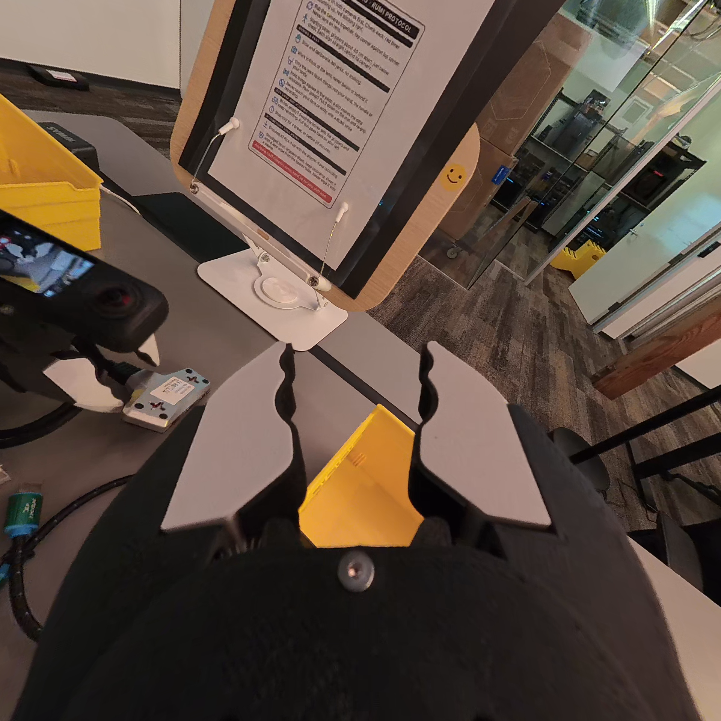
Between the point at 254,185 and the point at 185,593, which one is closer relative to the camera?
the point at 185,593

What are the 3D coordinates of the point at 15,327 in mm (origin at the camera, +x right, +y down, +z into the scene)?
(-215, -20, 188)

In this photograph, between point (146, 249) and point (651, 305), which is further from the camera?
point (651, 305)

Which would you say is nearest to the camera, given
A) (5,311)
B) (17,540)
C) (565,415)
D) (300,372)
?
(5,311)

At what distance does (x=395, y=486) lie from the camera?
373 millimetres

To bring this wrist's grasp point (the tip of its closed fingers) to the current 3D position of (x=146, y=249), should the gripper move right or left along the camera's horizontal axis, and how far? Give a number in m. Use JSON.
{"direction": "left", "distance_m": 0.327}

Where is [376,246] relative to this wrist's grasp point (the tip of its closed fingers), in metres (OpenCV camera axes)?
(0.020, -0.124, 0.201)

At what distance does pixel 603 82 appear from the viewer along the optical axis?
14.054ft

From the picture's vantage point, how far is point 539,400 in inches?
80.39

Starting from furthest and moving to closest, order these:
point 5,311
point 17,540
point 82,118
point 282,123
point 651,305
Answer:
point 651,305
point 82,118
point 282,123
point 17,540
point 5,311

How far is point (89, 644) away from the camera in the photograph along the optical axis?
45mm

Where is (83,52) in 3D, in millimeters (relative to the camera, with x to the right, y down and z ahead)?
(-1936, -2159, 2117)

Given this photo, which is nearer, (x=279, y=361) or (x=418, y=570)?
(x=418, y=570)

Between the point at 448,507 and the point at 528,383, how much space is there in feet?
7.773

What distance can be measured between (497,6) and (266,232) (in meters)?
0.296

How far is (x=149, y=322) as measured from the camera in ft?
0.608

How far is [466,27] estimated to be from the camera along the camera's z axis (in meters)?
0.266

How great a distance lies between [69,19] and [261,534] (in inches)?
138.11

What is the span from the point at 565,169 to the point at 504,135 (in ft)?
11.464

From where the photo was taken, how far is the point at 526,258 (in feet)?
14.079

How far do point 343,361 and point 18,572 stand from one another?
383mm

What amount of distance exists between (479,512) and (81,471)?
353mm

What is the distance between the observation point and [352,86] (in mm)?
309

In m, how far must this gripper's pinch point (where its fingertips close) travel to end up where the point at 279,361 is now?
0.044

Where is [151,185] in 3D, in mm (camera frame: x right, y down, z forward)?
(-393, -328, 567)

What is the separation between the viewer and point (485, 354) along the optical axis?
2137mm

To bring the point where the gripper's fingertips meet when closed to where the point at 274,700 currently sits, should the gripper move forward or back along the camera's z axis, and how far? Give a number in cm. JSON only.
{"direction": "back", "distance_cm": 10.7}
